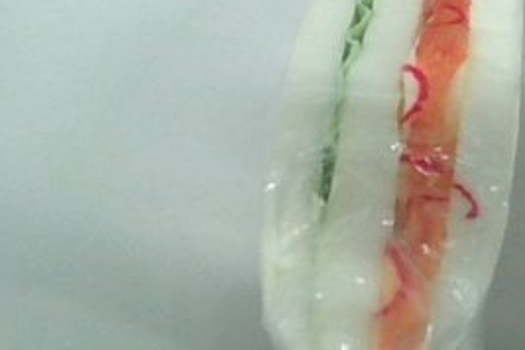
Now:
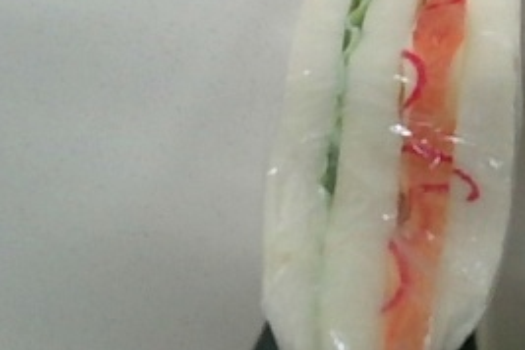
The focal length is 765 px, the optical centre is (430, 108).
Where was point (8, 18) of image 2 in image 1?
[27, 92]
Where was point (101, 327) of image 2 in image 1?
out of view
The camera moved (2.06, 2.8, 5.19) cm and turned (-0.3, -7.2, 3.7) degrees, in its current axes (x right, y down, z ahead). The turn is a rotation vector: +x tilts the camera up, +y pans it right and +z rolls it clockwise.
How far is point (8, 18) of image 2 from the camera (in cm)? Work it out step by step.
In image 1: (27, 92)
Lens distortion: small
Corrected for the turn = (27, 92) rotated by (0.3, 7.2, -3.7) degrees = (142, 111)
Shift in x = 142 - 8 = 134 px
Pixels from centre = 142 - 430 = -288 px
Depth = (focal length × move right - pixels from centre × move ahead) / shift = (765 × 2.06 - (-288) × 5.19) / 134 = (1575.9 - (-1494.72)) / 134 = 3070.62 / 134 = 22.9 cm
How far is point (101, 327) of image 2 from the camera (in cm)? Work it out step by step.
In image 1: out of view, so can't triangulate
Depth ≈ 24.6 cm
